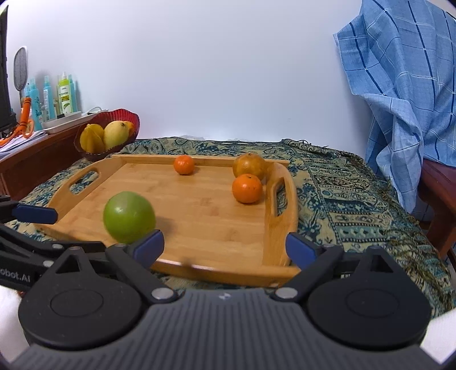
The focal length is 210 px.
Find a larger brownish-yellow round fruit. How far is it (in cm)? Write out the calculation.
Position in the image: (252, 163)
Edge pixels: (233, 163), (265, 168)
Apparent size = sqrt((265 - 233)**2 + (168 - 163)**2) = 32 px
Actual size ~ 5.0 cm
Depth = focal length * actual size / apparent size = 210 * 5.0 / 32 = 32.8 cm
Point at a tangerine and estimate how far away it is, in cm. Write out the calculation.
Position in the image: (246, 188)
Edge pixels: (231, 188), (262, 188)
Apparent size = 262 - 231 = 31 px
Actual size ~ 4.1 cm
Depth = focal length * actual size / apparent size = 210 * 4.1 / 31 = 27.8 cm
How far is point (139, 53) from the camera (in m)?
0.636
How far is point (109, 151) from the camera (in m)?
0.510
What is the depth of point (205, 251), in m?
0.214
